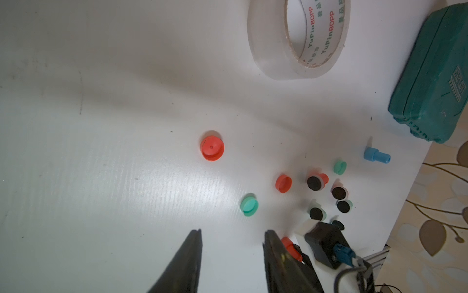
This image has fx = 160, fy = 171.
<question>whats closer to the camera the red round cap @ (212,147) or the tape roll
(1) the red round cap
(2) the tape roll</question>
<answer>2</answer>
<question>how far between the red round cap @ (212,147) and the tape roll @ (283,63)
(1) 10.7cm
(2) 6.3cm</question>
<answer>1</answer>
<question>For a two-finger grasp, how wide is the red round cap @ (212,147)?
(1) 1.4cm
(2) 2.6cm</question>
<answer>2</answer>
